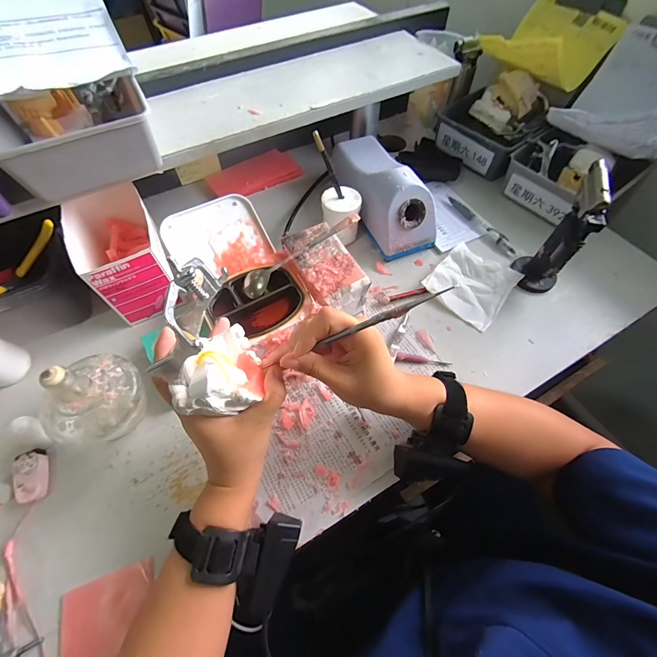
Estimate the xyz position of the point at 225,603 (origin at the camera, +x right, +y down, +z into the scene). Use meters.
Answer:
(-0.082, 0.217, 0.261)

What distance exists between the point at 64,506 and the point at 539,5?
3.261 ft

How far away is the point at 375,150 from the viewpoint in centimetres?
53.4

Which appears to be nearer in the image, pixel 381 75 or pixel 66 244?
pixel 66 244

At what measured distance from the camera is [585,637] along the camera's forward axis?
20.1cm

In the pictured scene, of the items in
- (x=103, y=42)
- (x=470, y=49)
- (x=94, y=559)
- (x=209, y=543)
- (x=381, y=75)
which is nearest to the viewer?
(x=209, y=543)

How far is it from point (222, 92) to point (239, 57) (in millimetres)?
80

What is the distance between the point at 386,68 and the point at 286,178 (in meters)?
0.234

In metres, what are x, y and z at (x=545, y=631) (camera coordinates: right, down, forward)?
(0.136, 0.190, 0.207)

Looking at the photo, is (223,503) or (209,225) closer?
(223,503)

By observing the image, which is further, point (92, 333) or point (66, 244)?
point (92, 333)

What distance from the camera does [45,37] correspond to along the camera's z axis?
0.353 meters

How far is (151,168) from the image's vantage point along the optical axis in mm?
383

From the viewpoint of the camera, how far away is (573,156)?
503 mm

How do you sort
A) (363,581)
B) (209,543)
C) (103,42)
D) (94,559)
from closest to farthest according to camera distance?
(209,543) < (94,559) < (103,42) < (363,581)

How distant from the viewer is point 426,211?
0.464 m

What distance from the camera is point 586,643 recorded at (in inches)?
7.80

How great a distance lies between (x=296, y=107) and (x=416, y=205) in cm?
22.1

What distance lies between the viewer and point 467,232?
0.525 metres

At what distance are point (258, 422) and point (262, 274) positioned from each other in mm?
215

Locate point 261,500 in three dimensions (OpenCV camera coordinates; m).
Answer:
(-0.067, 0.173, 0.332)

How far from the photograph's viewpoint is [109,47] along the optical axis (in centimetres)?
37.0

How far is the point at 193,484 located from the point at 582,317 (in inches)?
20.78
